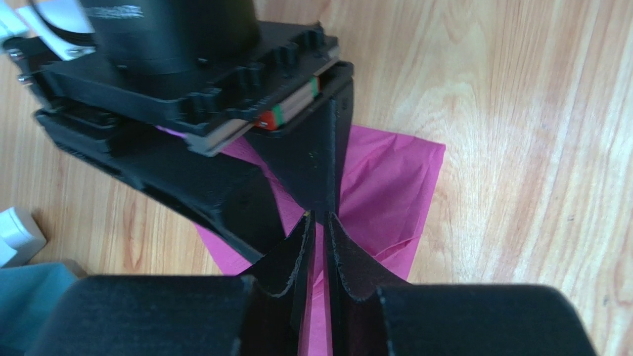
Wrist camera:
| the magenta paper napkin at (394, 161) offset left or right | right by 4.0 cm |
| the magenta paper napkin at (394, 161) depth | 17.5 cm |
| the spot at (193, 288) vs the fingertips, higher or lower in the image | lower |
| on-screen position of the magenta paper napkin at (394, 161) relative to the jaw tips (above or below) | above |
